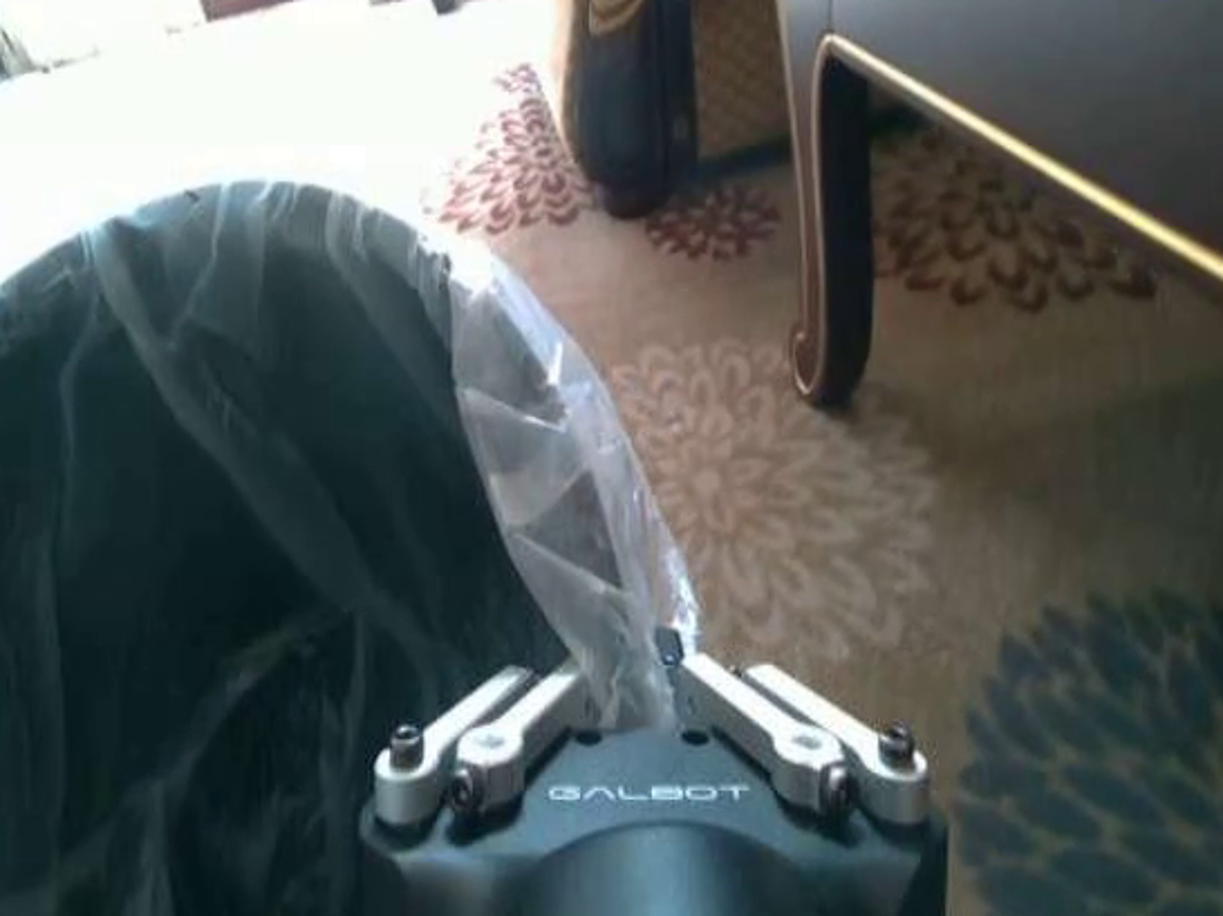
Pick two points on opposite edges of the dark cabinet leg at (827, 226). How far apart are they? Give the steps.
Physical span ≈ 6.3 cm
Opposite edges: (802, 226), (870, 228)
Span in the image = √((870 − 802)² + (228 − 226)²) = 68 px
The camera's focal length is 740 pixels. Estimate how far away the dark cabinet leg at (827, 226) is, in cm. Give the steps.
Distance = focal length × physical span ÷ span in the image = 740 × 6.3 ÷ 68 = 68.6 cm
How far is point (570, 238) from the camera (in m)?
1.190
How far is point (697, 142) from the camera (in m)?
1.188
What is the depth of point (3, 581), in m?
0.186
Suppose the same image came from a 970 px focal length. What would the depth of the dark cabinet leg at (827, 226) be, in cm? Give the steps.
Distance = focal length × physical span ÷ span in the image = 970 × 6.3 ÷ 68 = 89.9 cm
